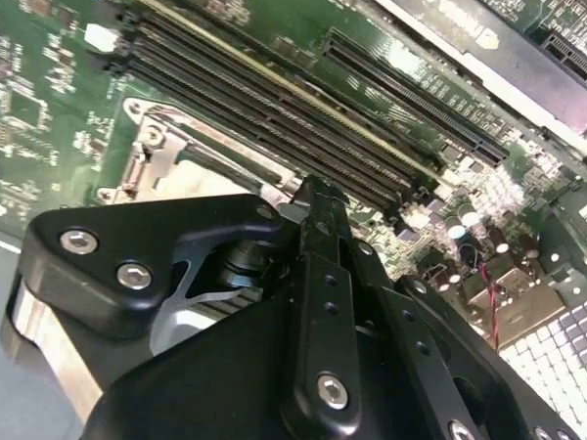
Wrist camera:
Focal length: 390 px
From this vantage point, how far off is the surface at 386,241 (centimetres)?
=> 21
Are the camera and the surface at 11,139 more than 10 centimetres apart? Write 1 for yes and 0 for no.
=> 1
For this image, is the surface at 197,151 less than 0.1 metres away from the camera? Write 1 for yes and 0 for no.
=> 0
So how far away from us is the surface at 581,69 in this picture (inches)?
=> 5
